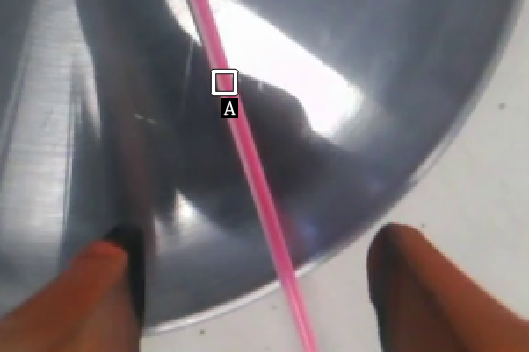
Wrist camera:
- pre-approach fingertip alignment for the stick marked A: 0.012 m left / 0.022 m up
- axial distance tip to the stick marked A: 0.061 m
